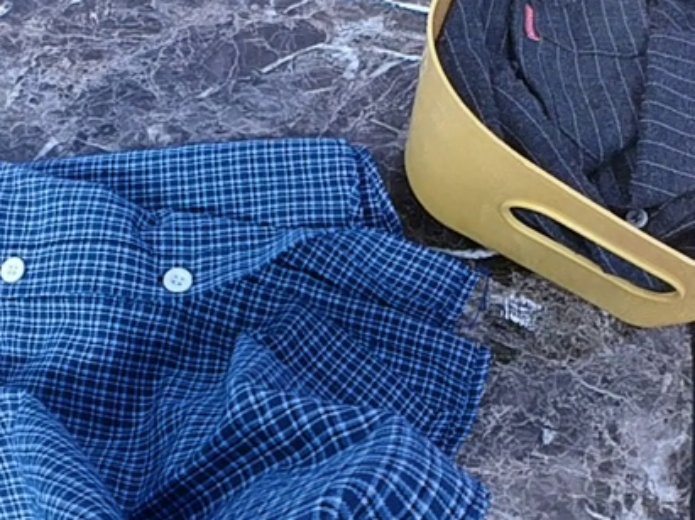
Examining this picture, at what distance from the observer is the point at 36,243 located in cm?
23.8

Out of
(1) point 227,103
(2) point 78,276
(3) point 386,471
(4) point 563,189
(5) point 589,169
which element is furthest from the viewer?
(1) point 227,103

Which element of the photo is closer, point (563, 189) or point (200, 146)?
point (563, 189)

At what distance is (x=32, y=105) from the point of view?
0.982 feet

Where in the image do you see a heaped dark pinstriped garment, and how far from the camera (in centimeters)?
(618, 65), 28.2 centimeters

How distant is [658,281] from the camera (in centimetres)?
22.7

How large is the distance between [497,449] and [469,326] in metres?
0.064

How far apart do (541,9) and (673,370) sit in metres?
0.218

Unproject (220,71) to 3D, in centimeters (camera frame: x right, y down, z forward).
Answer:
(-7.1, -11.0, 31.7)

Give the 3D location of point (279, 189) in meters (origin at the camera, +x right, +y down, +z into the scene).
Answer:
(-0.032, -0.034, 0.277)

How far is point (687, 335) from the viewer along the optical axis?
30.4cm

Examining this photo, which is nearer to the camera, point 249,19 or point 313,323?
point 313,323

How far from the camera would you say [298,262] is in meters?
0.260

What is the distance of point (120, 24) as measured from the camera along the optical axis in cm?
32.1

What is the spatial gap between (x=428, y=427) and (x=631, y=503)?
13.3cm

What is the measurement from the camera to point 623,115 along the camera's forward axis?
0.267m

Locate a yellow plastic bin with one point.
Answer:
(567,240)

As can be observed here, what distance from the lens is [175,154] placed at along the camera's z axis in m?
0.277

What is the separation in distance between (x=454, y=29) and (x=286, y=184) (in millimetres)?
108
